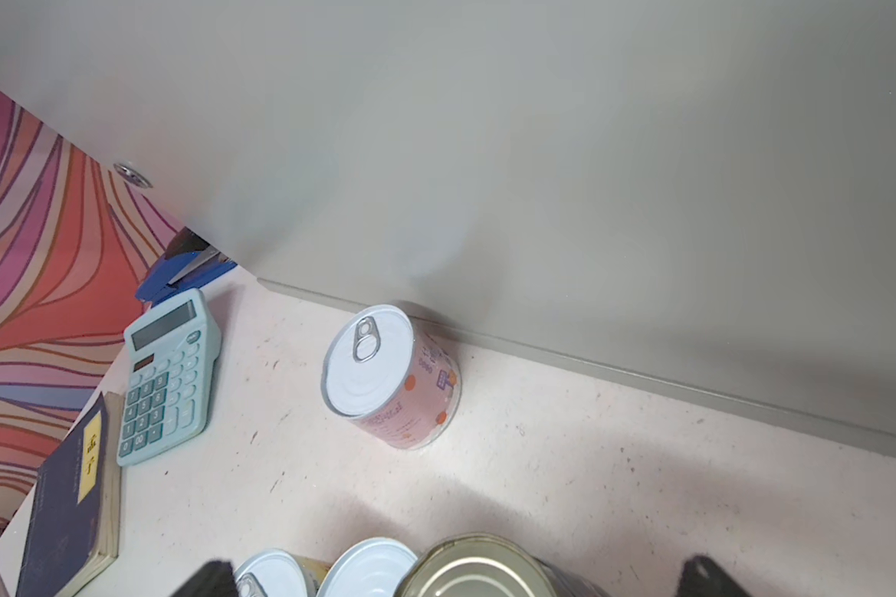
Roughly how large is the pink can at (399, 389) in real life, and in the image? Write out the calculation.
Physical size ~ 9.3 cm
Opposite edges: (338, 335), (443, 429)
Apparent size = sqrt((443 - 338)**2 + (429 - 335)**2) = 141 px
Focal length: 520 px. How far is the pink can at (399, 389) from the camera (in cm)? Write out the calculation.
Distance from the camera = focal length * physical size / apparent size = 520 * 9.3 / 141 = 34.3 cm
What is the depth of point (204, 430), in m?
0.48
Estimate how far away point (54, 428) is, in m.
0.67
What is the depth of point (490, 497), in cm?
31.1
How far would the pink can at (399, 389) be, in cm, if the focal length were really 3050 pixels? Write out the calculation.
Distance from the camera = focal length * physical size / apparent size = 3050 * 9.3 / 141 = 201.2 cm
